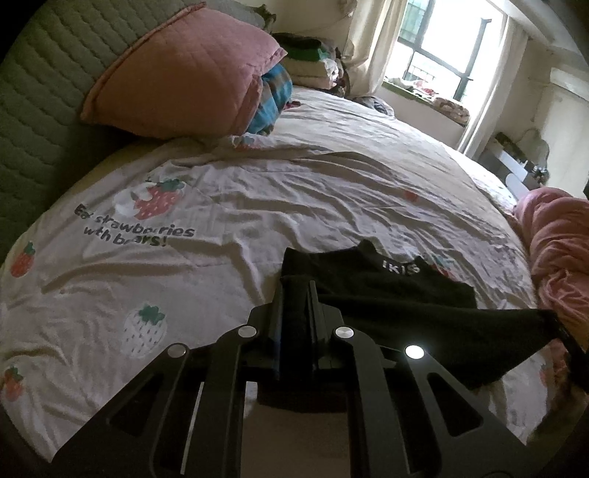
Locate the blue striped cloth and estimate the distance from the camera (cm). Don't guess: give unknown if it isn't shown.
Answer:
[272, 99], 60.2 cm
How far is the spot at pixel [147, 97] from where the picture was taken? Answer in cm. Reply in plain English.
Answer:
36.5 cm.
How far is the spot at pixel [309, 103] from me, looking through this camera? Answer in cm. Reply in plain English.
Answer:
It's about 104.0 cm away.
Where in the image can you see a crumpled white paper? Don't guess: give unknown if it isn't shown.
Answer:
unknown
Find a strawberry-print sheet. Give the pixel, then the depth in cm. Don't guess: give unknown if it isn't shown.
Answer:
[228, 206], 38.5 cm
